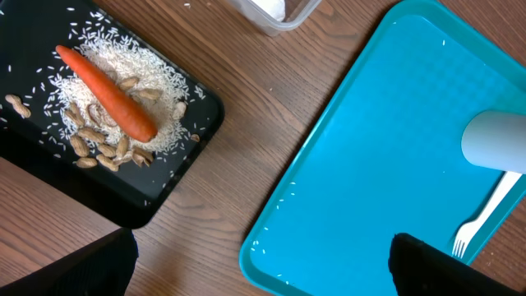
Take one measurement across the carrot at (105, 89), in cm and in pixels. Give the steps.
Actual span ≈ 12.8 cm
Edges: (69, 48), (150, 139)
Apparent span = √((150 − 69)² + (139 − 48)²) = 122 px
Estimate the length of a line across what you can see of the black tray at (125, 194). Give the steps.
Actual span ≈ 18.9 cm
Edges: (29, 172), (132, 33)
Apparent span = √((132 − 29)² + (172 − 33)²) = 173 px
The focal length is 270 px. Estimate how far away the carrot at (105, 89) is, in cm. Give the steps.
Distance from the camera = focal length × actual span / apparent span = 270 × 12.8 / 122 = 28.3 cm
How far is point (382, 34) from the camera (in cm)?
31.3
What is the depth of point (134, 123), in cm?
27.8
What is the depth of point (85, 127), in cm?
30.4
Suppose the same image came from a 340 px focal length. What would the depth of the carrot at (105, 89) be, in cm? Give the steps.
Distance from the camera = focal length × actual span / apparent span = 340 × 12.8 / 122 = 35.7 cm
